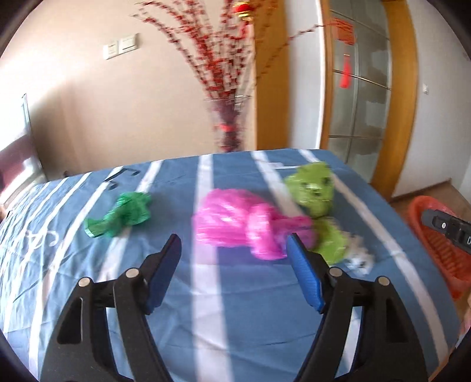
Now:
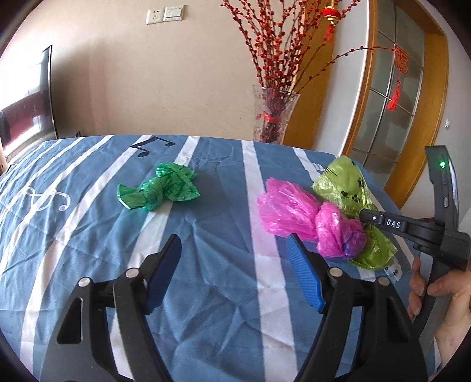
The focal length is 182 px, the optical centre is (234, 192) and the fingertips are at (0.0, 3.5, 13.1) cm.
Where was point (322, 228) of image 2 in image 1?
[250, 232]
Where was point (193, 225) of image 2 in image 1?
[145, 244]
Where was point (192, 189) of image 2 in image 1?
[144, 213]
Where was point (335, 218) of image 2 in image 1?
[262, 221]
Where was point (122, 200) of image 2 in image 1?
[89, 230]
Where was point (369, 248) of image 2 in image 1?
[321, 243]
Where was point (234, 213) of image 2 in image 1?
[179, 228]
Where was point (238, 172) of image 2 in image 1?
[189, 189]
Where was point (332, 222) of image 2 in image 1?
[258, 225]
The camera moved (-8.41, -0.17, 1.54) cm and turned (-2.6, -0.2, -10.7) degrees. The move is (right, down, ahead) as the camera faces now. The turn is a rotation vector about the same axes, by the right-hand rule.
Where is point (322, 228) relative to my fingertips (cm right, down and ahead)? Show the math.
Same point in image 1: (250, 232)
Lens distortion: too large to triangulate
Estimated depth ≈ 17.7 cm
Right of the camera ≈ 9.6 cm
Down from the camera ≈ 3.9 cm
Offset = (right, down, depth) − fingertips = (9.6, 3.9, 17.7) − (0.0, 3.5, 13.1) = (9.6, 0.4, 4.6) cm
Would the fingertips close on that exact spot? no
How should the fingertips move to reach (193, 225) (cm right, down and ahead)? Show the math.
Same point in image 1: (145, 244)
Lens distortion: too large to triangulate
Estimated depth ≈ 21.0 cm
Right of the camera ≈ -4.8 cm
Down from the camera ≈ 4.0 cm
Offset = (right, down, depth) − fingertips = (-4.8, 4.0, 21.0) − (0.0, 3.5, 13.1) = (-4.8, 0.5, 7.9) cm
Would the fingertips close on that exact spot? no
